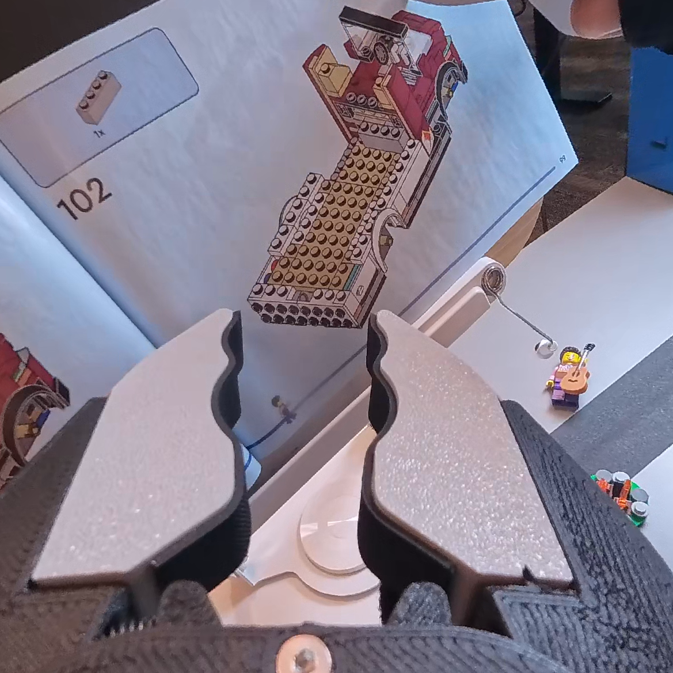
Q: Which one is closer to the lens, point 486,8 or point 479,388, in this image? Return JSON.
A: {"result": "point 479,388"}
Q: Which one is closer to the lens, point 161,534 or point 97,202, in this image? Return JSON.
A: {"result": "point 161,534"}
Q: How far does point 97,202 sit from point 161,534? In m, please. No need to be exact. Return JSON.
A: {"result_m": 0.09}
Q: I'd like the distance from the camera to point 296,218. In m, please. No need to be exact. Return JSON.
A: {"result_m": 0.15}
Q: In three-dimensional space, how far apart are point 486,8 and point 288,457? In m, please. No need to be exact. Return JSON.
A: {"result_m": 0.18}
Q: What is the direct line distance between point 479,388 and point 234,222? In m, please. No need to be exact. Return JSON.
A: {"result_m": 0.09}
Q: Looking at this photo, what's the depth of point 234,222? In m, please. No need to be exact. Return JSON.
A: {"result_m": 0.14}
Q: depth of point 288,457
In m, please. No need to be exact. Return JSON.
A: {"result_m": 0.15}
